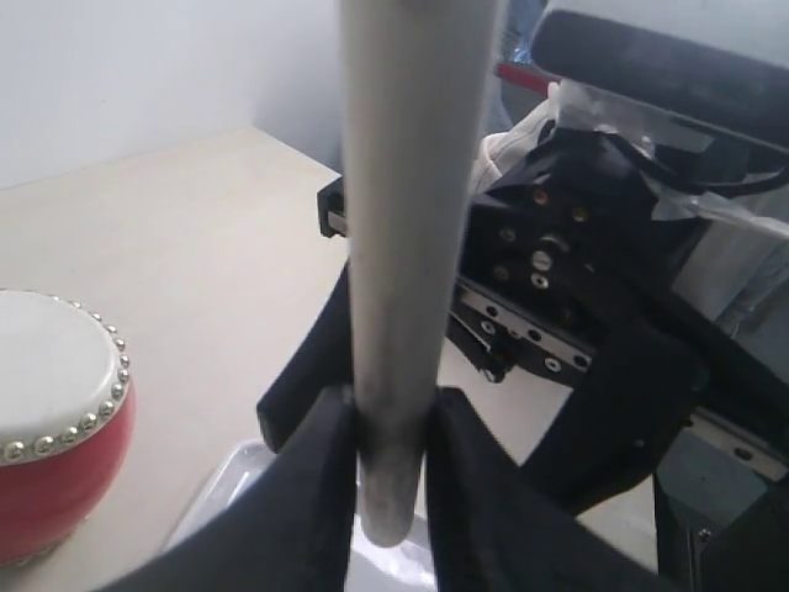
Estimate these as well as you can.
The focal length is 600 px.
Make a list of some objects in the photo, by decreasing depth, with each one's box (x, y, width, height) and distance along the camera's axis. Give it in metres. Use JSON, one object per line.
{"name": "white plastic tray", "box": [164, 440, 272, 152], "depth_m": 0.419}
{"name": "red toy drum", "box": [0, 291, 134, 274], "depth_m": 0.308}

